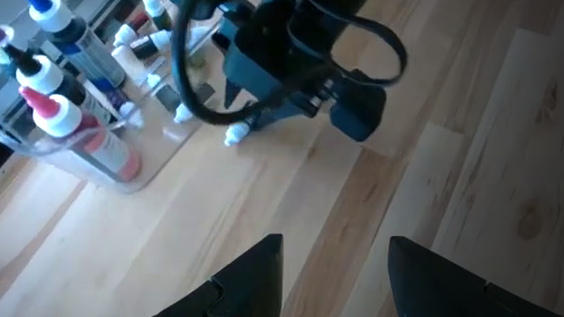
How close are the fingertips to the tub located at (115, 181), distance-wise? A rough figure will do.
30cm
